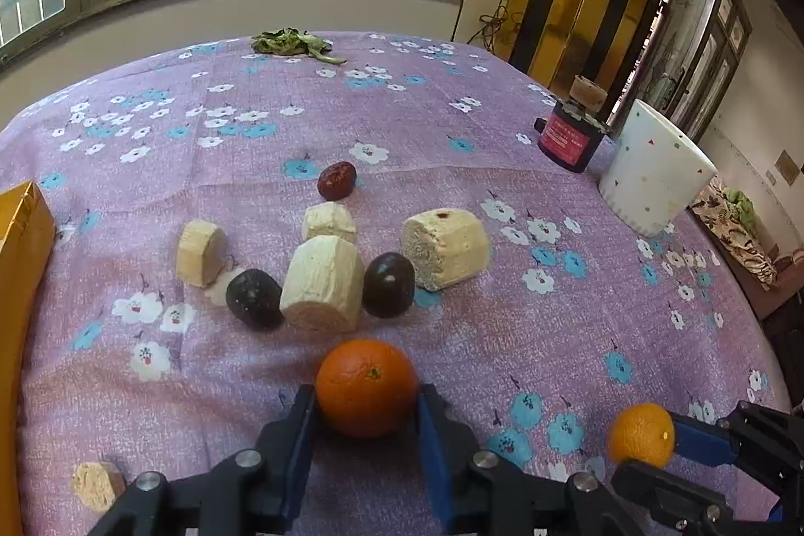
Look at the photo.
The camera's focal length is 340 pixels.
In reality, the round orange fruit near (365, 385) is 3.4 cm wide.
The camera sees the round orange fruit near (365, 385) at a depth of 10.4 cm.
